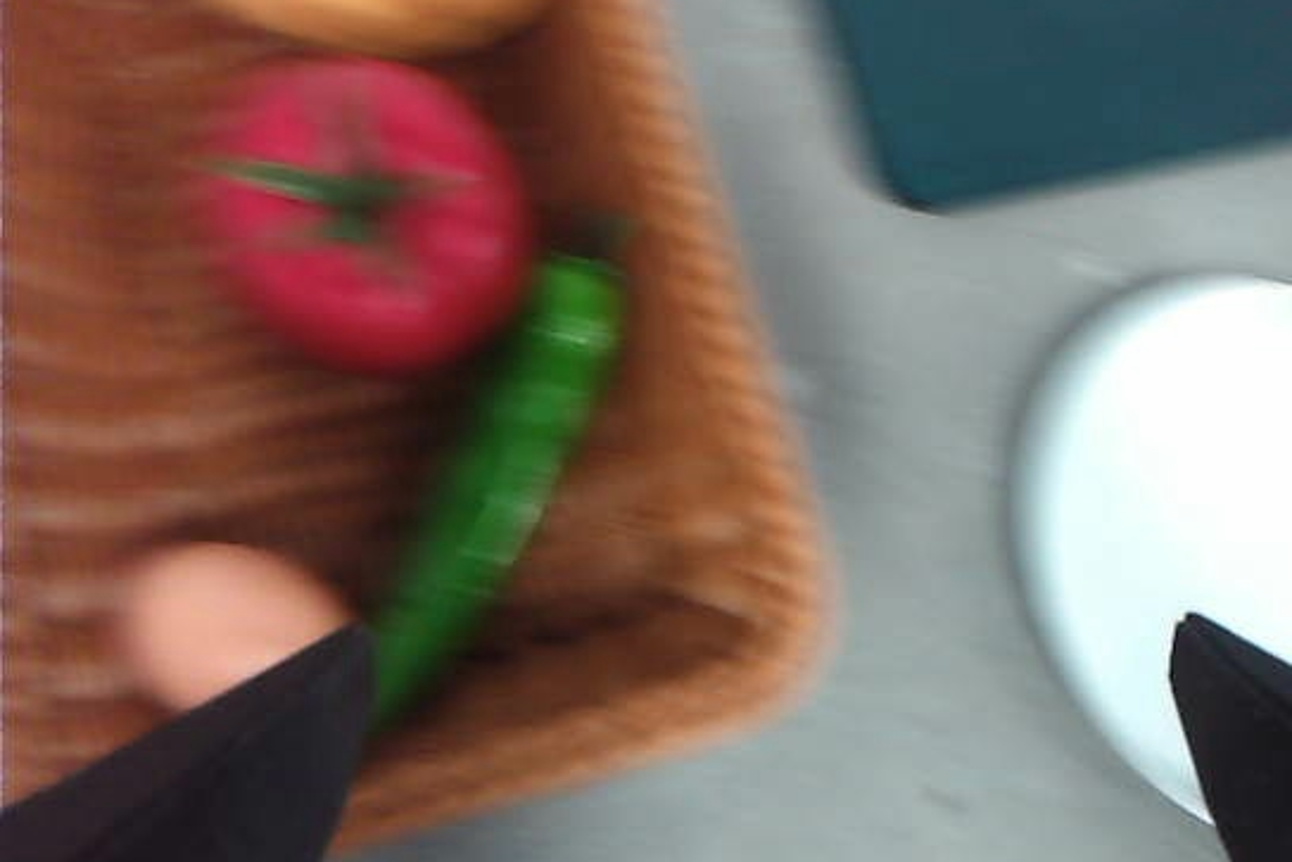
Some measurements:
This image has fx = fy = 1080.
- Of the white plate at (1259, 511) and the egg at (222, 623), which lies nearer to the camera?
- I'd say the egg.
- Whats the length of the green chili pepper at (497, 471)
Report lengths in metres.
- Maybe 0.138m.
- In three-dimensional space, how far apart are the wicker basket at (711, 535) and the egg at (222, 623)? Report lengths in metres.
- approx 0.124m
